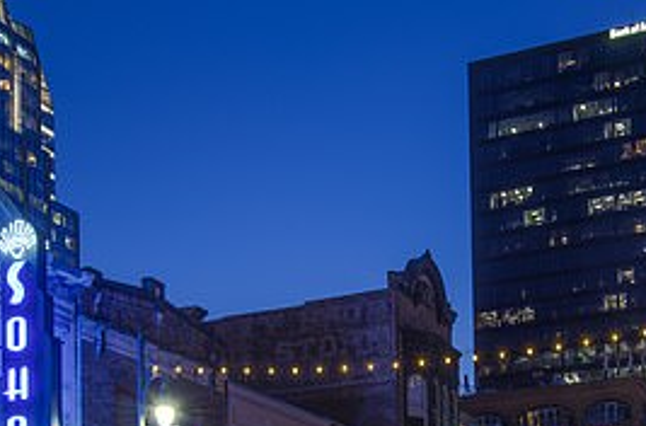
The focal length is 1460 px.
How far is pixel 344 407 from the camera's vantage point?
179ft

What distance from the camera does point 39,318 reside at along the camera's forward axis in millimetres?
30779

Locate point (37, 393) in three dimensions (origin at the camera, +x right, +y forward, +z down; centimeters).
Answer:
(-586, 3008, 371)

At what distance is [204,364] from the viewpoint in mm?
40334

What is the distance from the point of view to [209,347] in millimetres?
44863

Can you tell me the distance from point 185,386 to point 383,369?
16548 millimetres

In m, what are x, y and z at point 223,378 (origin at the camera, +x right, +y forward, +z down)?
(-2.79, 40.94, 4.66)

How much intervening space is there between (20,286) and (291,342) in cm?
2753

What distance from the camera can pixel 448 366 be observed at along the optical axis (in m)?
57.6

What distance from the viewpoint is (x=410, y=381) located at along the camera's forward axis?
54669 millimetres

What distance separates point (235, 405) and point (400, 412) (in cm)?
1388

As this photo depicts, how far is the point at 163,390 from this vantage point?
37.6 metres

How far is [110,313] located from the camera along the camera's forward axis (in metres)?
41.8

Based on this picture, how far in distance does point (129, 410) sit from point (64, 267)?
456 cm

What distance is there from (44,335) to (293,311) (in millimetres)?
27535

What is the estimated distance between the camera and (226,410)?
1602 inches

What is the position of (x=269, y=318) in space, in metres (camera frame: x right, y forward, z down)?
(-2.14, 58.68, 4.24)
